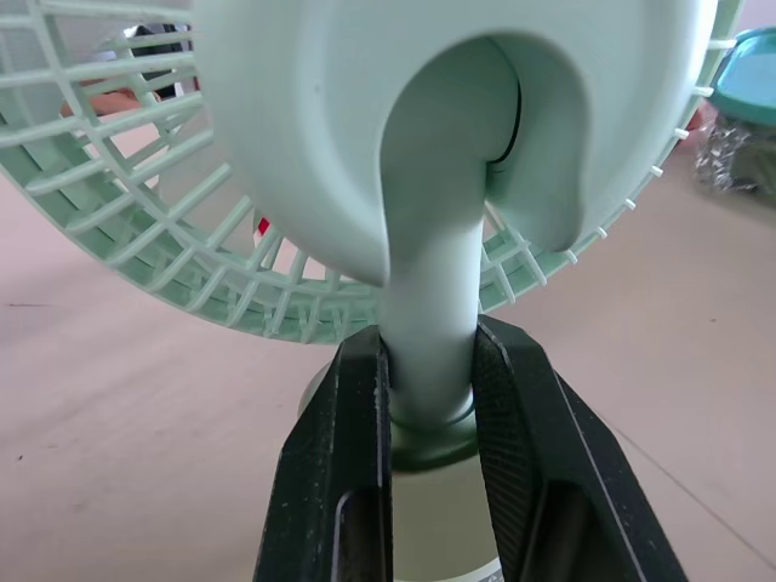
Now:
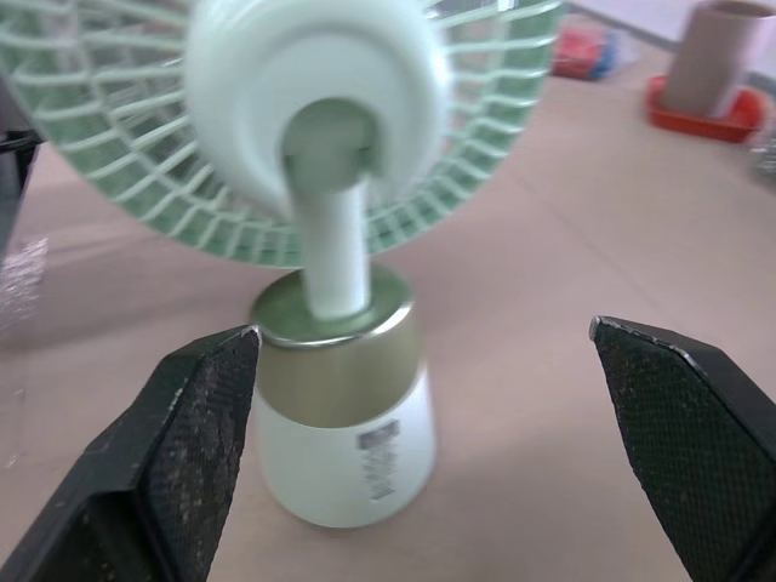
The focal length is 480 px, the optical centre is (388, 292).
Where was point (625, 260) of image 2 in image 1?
[609, 367]
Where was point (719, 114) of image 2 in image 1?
hidden
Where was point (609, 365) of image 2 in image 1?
on the gripper
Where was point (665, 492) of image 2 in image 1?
on the gripper
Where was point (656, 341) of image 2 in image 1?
on the gripper
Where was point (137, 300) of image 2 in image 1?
out of view
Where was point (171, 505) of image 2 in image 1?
on the gripper
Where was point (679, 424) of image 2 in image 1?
on the gripper
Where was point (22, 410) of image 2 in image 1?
out of view
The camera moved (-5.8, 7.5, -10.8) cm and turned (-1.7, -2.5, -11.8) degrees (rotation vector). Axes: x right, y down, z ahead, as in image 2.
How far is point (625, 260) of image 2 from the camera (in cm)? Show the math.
Same point in image 1: (609, 367)
Lens distortion: small
With the camera's turn undone = (609, 367) rotated by (1.7, 2.5, 11.8) degrees = (614, 400)
Shift in y = 400 - 260 = 140 px
Pixels from centre = 400 - 292 = 108 px
Depth = (focal length * move down - pixels from centre * move ahead) / shift = (480 * 7.5 - 108 * (-10.8)) / 140 = (3600 - (-1166.4)) / 140 = 4766.4 / 140 = 34.0 cm
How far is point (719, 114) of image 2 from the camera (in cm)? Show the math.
Same point in image 1: hidden, so can't triangulate
Depth by eye ~ 47.8 cm
